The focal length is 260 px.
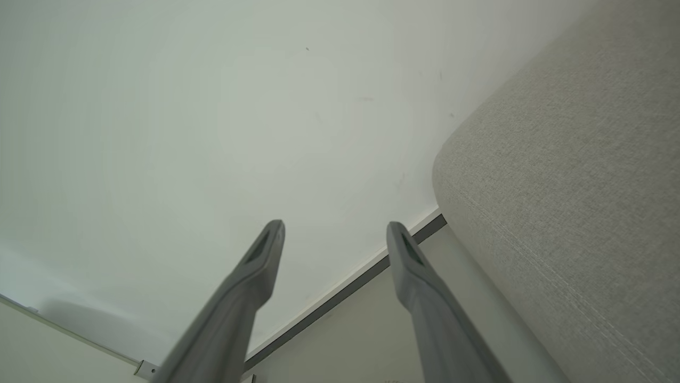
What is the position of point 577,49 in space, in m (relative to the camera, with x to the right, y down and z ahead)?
(0.274, -0.164, 0.297)

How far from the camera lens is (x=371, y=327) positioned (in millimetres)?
711

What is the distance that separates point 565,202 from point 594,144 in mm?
56

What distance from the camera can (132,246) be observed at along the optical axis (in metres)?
0.745

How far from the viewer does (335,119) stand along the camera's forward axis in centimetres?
63.2

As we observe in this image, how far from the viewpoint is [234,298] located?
0.232 ft

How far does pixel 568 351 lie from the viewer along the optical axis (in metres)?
0.191

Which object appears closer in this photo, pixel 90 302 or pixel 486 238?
pixel 486 238

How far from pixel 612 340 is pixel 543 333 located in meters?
0.076

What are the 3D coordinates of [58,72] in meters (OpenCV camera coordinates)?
(-0.621, -0.264, 0.551)

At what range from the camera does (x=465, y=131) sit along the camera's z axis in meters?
0.393

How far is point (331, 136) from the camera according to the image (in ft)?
2.125

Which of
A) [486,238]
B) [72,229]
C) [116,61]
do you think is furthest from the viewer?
[72,229]

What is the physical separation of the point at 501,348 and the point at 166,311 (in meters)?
1.005

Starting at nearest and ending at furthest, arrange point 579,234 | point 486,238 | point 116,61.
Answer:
point 579,234, point 486,238, point 116,61

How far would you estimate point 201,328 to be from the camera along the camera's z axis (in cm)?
6.1

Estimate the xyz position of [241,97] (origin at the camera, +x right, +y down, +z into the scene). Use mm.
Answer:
(-225, -211, 601)

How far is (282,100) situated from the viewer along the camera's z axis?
1.996 ft

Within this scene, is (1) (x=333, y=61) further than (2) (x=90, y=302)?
No

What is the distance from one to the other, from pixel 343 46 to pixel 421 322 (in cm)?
60.9

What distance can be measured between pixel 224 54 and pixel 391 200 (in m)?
0.530

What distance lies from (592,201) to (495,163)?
0.387ft
